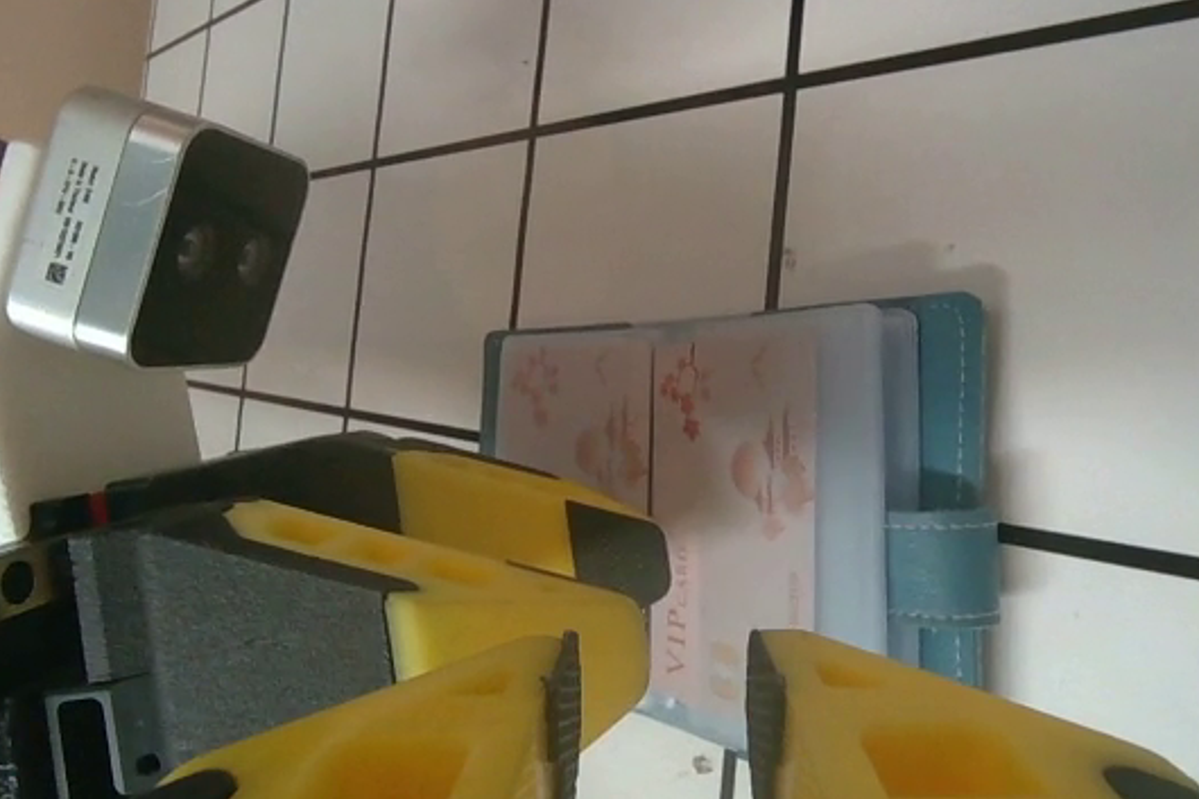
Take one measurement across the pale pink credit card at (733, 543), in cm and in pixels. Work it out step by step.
Physical size ≈ 9.0 cm
Opposite edges: (732, 718), (736, 324)
Size in the image = √((736 - 732)² + (718 - 324)²) = 394 px
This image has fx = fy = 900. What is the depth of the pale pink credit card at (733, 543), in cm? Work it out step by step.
Distance from the camera = focal length · physical size / size in the image = 900 · 9.0 / 394 = 20.6 cm
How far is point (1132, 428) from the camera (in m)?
0.161
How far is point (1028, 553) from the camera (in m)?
0.172
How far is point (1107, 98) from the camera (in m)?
0.169
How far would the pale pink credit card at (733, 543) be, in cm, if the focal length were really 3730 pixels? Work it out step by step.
Distance from the camera = focal length · physical size / size in the image = 3730 · 9.0 / 394 = 85.2 cm
